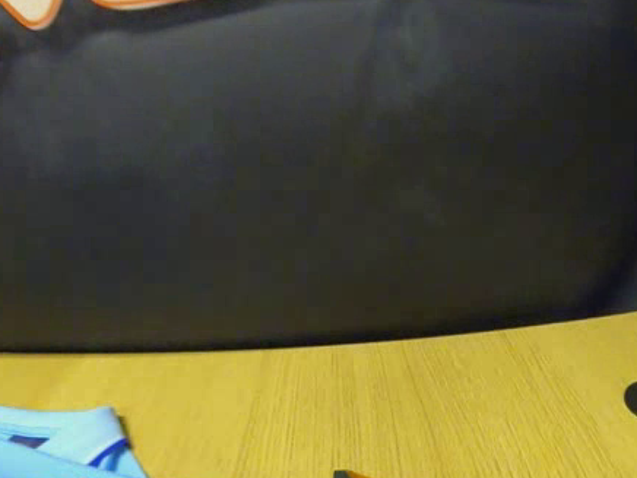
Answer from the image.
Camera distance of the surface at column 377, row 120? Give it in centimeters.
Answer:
34.0 centimeters
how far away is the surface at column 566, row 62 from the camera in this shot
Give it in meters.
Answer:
0.334 meters
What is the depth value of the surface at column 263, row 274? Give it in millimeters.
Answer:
375 millimeters
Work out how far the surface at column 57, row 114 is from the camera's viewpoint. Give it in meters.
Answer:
0.313 meters
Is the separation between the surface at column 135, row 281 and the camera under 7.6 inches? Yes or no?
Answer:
no
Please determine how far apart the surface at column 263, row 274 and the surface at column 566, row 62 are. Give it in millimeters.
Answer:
338 millimeters
